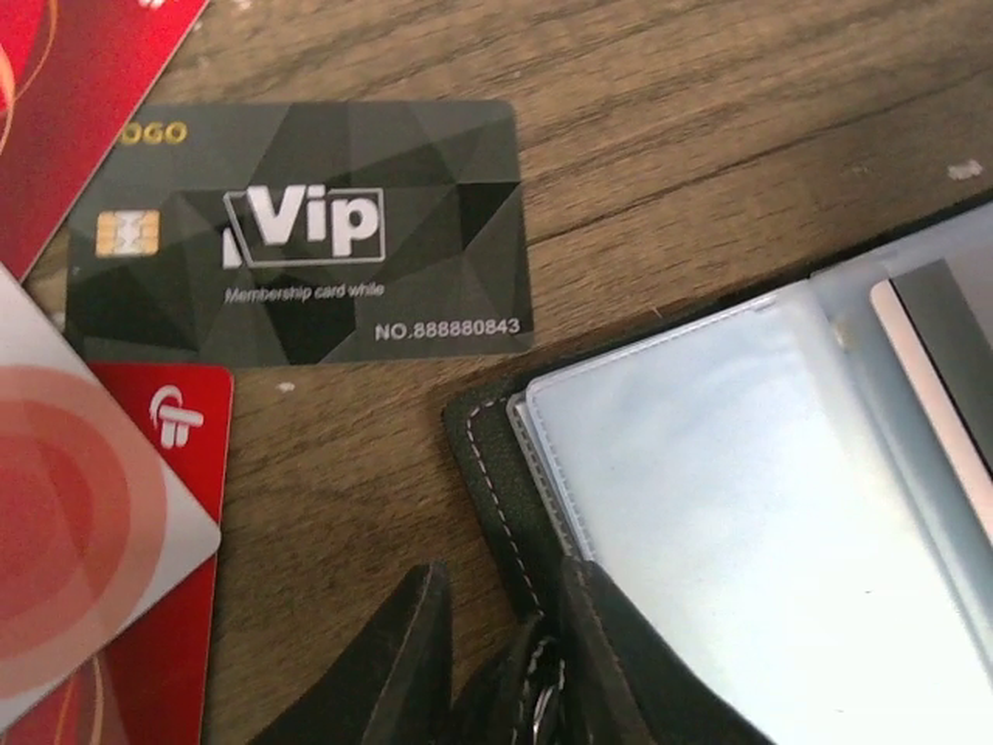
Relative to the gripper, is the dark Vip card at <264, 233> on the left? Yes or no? yes
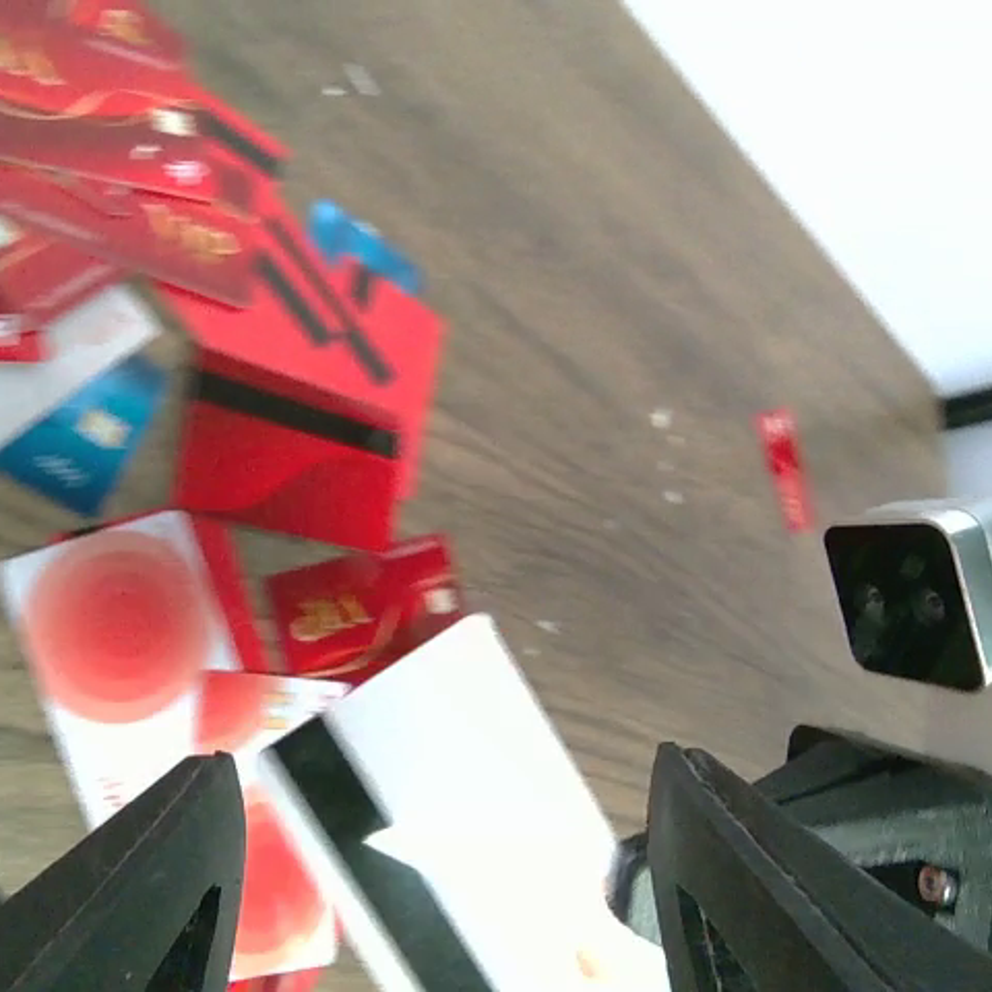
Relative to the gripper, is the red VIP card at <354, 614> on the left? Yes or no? yes
